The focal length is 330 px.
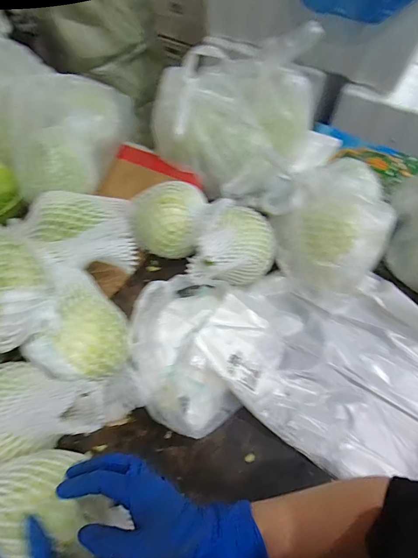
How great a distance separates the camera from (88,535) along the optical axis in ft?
0.955

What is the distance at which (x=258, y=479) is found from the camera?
0.466m

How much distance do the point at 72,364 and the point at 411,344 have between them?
1.807 feet

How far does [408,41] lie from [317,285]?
109.0cm

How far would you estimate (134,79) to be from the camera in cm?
158.1

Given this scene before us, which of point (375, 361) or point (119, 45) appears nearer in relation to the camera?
point (375, 361)

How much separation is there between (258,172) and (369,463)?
60.1cm

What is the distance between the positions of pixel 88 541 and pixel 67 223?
447 millimetres

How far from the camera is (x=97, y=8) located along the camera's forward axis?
137.6 centimetres

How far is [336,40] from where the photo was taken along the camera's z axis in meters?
1.226

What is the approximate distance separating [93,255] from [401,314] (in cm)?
53.2

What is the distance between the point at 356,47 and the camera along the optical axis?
1.211 m

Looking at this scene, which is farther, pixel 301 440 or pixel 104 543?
pixel 301 440

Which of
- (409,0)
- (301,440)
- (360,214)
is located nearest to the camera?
(301,440)

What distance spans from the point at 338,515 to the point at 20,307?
39.7 centimetres

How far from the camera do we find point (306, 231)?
1.836 feet

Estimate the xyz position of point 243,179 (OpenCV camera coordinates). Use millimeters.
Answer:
(75, -216, 717)

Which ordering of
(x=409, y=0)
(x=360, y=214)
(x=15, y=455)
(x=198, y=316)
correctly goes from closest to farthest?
1. (x=15, y=455)
2. (x=360, y=214)
3. (x=198, y=316)
4. (x=409, y=0)

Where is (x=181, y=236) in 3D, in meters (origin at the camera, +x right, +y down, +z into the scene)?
(-0.048, -0.074, 0.579)

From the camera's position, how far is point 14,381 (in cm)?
39.3

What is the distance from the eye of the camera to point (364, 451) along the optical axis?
1.588 ft

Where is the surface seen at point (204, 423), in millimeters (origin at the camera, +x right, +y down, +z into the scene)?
(-6, 209, 476)

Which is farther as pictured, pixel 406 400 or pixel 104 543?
pixel 406 400
